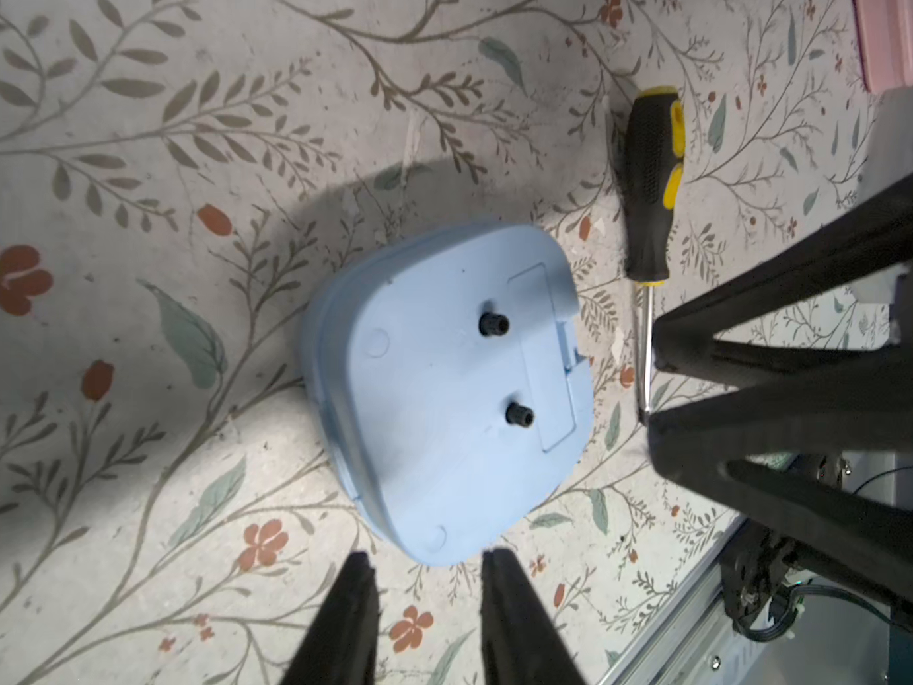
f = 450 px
The gripper is lined up with the rectangular cover at pixel (544, 358) once it moves 39 mm right and 14 mm up.
Ignoring sideways offset, the rectangular cover at pixel (544, 358) is ahead of the fingertips along the gripper's axis by 59 mm.
The z-distance from the camera to the black-and-yellow screwdriver at pixel (653, 178) is 199 mm.
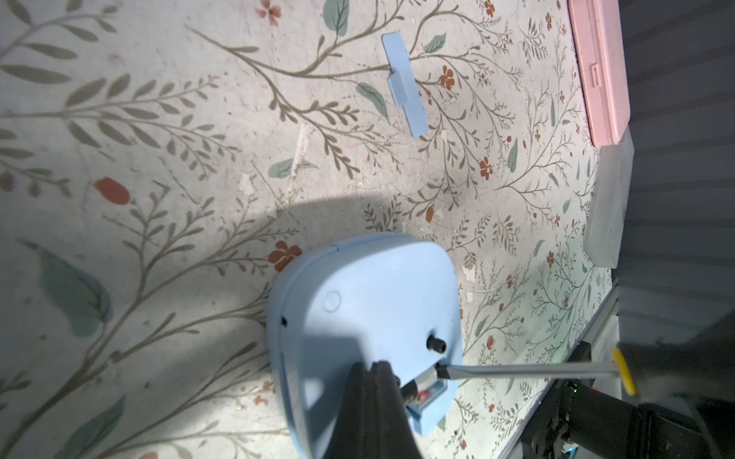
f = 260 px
The gripper is lined up with the battery at pixel (422, 384) once it moves 25 mm right and 20 mm down.
Ignoring sideways offset, the battery at pixel (422, 384) is ahead of the fingertips along the gripper's axis by 10 mm.
The z-distance from the camera to the light-blue alarm at pixel (366, 302) is 93 mm.
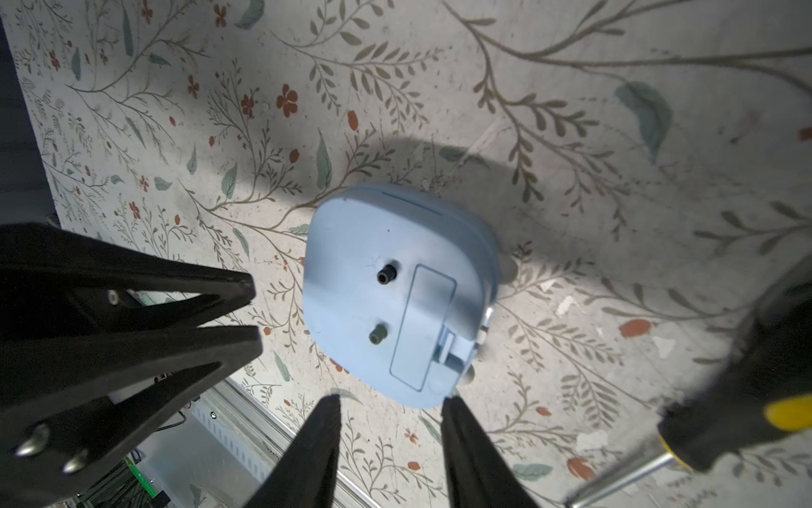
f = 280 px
The gripper is lined up with the rectangular cover at pixel (423, 326) once it moves 12 mm right and 6 mm up.
Ignoring sideways offset, the rectangular cover at pixel (423, 326) is ahead of the fingertips along the gripper's axis by 32 mm.
